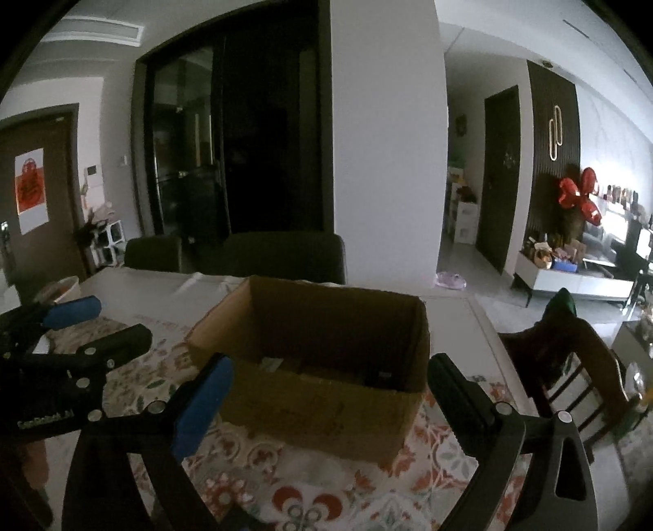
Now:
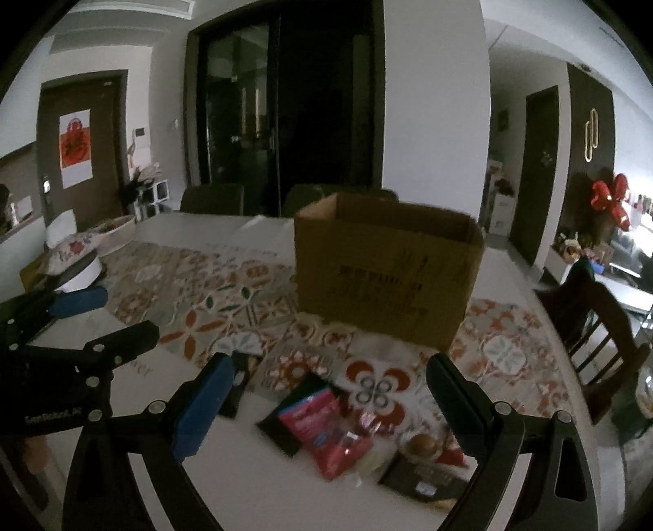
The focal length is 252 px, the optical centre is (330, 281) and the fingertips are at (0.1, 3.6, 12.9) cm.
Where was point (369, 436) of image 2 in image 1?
out of view
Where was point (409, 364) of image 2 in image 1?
[342, 488]
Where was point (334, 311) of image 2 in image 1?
[258, 424]
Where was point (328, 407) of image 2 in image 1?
out of view
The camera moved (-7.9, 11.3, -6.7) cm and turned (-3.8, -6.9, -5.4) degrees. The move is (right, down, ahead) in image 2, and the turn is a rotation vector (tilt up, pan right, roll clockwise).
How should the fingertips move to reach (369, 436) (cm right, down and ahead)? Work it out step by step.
Same point in image 1: out of view, so can't triangulate
Depth ~ 19.9 cm
Right of the camera ~ 3.6 cm
Down from the camera ~ 14.3 cm
Offset = (right, down, depth) - fingertips = (3.6, 14.3, 19.9) - (0.1, 3.6, 12.9) = (3.5, 10.7, 7.0) cm
Would the fingertips close on that exact spot? no
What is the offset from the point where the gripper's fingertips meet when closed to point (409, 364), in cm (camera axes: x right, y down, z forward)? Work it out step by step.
Same point in image 1: (342, 488)
Lens distortion: too large to triangulate
Depth ~ 29.0 cm
Right of the camera ~ 9.8 cm
Down from the camera ~ 10.3 cm
Offset = (right, down, depth) - fingertips = (9.8, 10.3, 29.0) - (0.1, 3.6, 12.9) = (9.7, 6.7, 16.1) cm
Would the fingertips close on that exact spot? no
